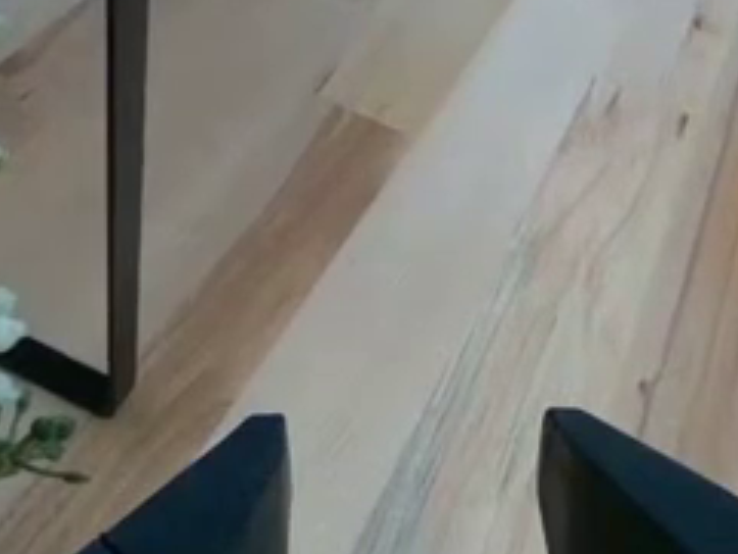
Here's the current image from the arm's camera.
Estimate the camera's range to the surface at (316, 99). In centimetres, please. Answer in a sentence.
The distance between the lens and the surface at (316, 99) is 34.4 cm.
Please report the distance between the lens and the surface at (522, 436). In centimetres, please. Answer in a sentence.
From where the picture was taken, the surface at (522, 436) is about 26.6 cm away.
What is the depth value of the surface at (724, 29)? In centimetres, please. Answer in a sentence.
From where the picture was taken, the surface at (724, 29) is about 43.3 cm away.
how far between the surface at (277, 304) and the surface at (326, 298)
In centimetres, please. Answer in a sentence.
The distance of the surface at (277, 304) from the surface at (326, 298) is about 1.5 cm.
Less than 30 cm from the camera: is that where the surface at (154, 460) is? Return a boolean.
true
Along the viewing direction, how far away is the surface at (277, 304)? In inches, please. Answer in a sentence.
From where the picture was taken, the surface at (277, 304) is about 11.0 in away.
